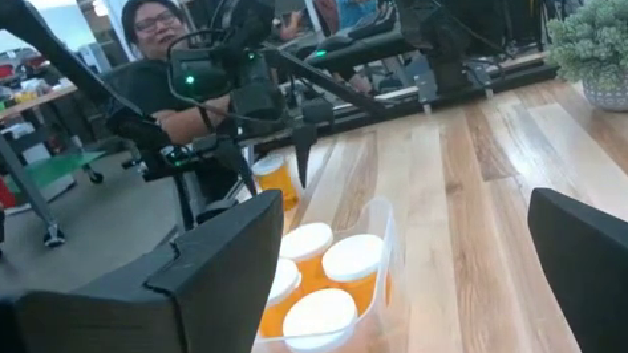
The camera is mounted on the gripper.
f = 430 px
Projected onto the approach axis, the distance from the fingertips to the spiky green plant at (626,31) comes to 14.4in.
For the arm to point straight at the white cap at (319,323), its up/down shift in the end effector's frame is 5.5in down.
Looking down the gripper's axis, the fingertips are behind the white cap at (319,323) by 4.0in.
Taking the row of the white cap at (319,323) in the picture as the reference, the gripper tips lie above it.
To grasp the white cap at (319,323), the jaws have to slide left.
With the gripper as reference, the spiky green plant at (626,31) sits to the right.
